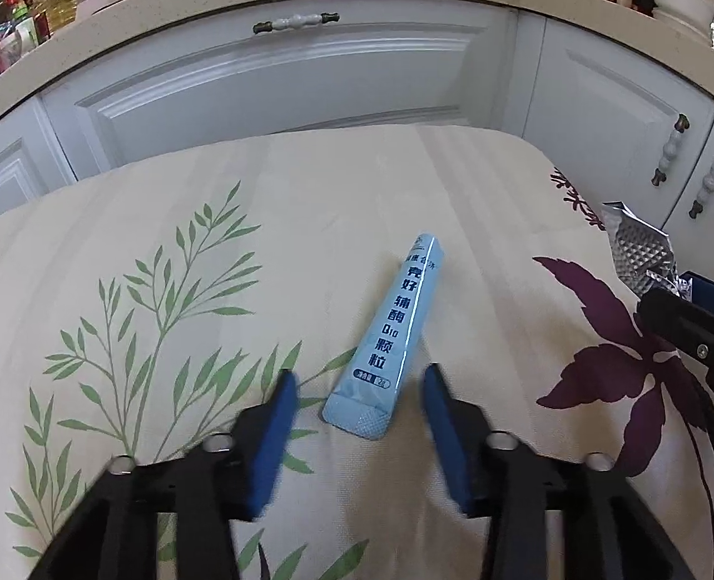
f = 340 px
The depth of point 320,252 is 16.8 cm.
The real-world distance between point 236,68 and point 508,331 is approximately 46.8 cm.
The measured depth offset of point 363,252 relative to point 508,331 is 3.2 cm.
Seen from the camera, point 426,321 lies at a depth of 14.1 cm.
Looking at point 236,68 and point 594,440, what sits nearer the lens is point 594,440.
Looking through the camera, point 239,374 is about 12.7 cm away.
